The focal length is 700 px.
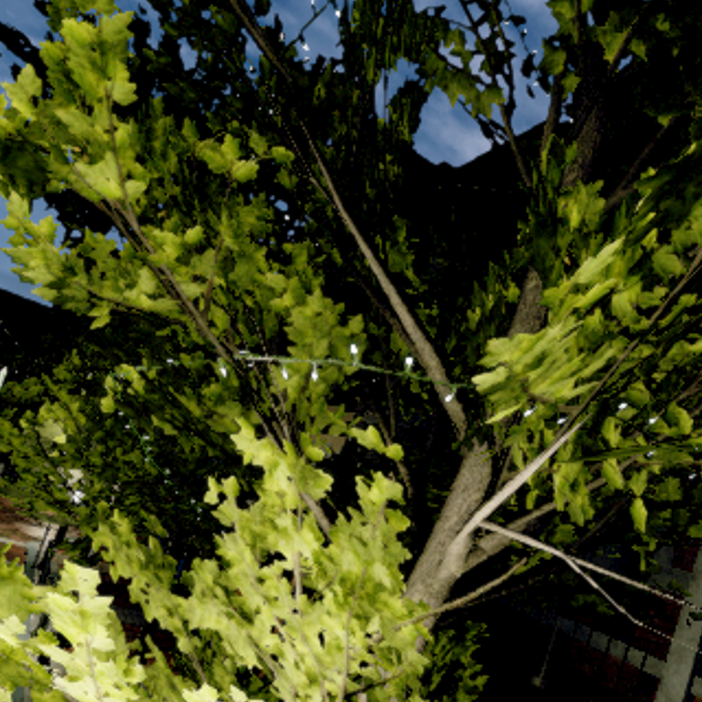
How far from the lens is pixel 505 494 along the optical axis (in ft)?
7.74

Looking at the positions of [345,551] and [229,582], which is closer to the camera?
[345,551]

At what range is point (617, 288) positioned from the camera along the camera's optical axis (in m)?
1.91

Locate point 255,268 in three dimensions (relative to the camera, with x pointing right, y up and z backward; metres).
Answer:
(-0.47, 0.39, -3.73)

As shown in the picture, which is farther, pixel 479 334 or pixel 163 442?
pixel 163 442

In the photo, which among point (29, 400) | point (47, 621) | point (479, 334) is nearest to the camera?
point (479, 334)

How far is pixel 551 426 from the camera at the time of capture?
8.24ft

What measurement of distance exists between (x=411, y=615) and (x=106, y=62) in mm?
2188

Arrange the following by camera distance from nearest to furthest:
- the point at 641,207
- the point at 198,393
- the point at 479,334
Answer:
the point at 641,207 → the point at 479,334 → the point at 198,393

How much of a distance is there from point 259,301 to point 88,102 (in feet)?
3.98

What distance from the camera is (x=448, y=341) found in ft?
17.3

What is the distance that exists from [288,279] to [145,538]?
6624 millimetres

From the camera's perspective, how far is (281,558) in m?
16.1

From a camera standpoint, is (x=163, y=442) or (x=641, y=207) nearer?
(x=641, y=207)

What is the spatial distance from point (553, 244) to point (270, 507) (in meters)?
1.45

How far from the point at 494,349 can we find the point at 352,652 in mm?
1860

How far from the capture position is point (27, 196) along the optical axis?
2922 millimetres

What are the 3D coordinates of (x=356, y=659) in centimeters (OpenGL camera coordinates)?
(2, -121, -262)

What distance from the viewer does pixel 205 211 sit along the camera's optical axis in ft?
10.7

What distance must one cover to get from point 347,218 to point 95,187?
107cm

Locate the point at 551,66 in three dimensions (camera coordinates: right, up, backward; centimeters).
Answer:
(94, 128, -335)

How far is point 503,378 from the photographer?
1362 mm

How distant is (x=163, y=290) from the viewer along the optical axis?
12.0ft
